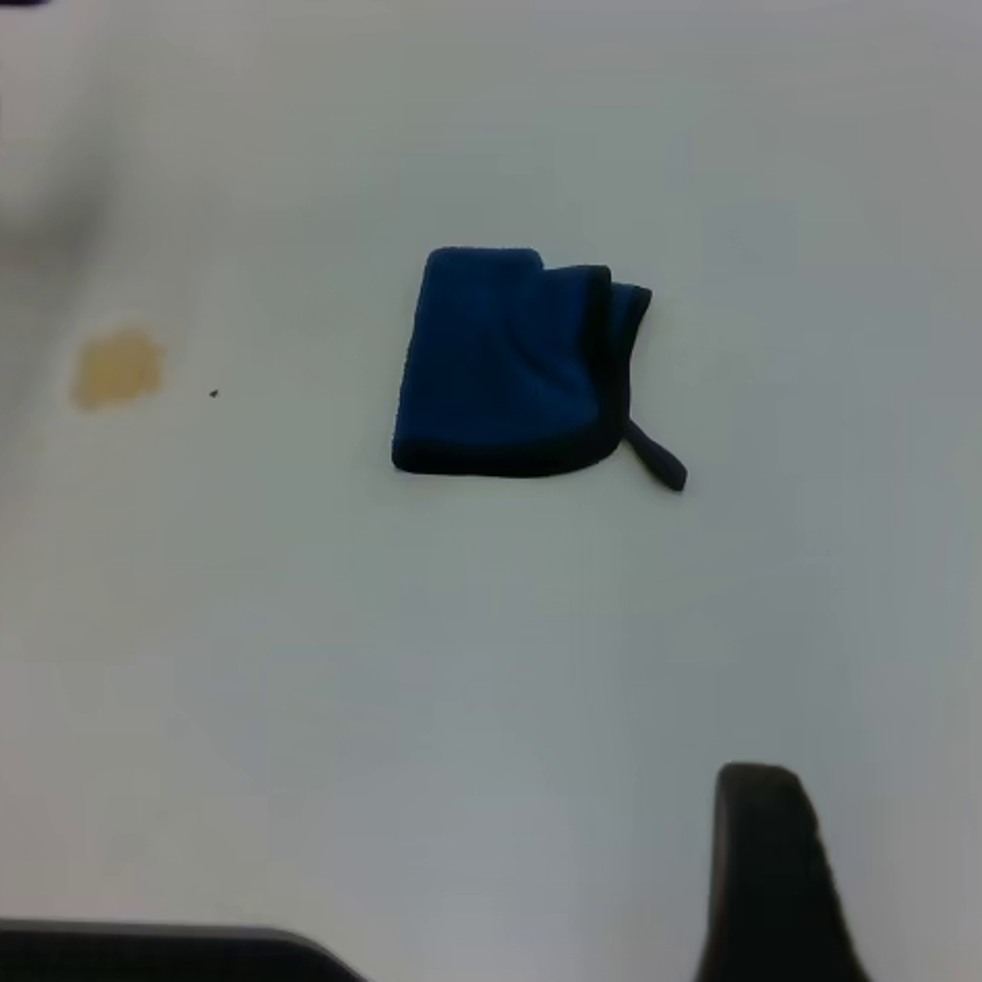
Operator: Teleop here, how wide is the stain seen at (119,371) so I can set the jaws?
(A) 4.6 centimeters (B) 8.1 centimeters
Robot: A
Operator: How far from the camera would you say the rag seen at (508,363) is?
(A) 97.9 centimeters (B) 57.7 centimeters
Robot: B
Operator: The stain seen at (119,371) — depth?
(A) 15.9 centimeters (B) 59.9 centimeters (C) 30.8 centimeters
Robot: B
Operator: Between the stain seen at (119,371) and the rag seen at (508,363), what's the distance?
(A) 4.9 centimeters (B) 9.5 centimeters (C) 18.6 centimeters (D) 2.5 centimeters
Robot: C
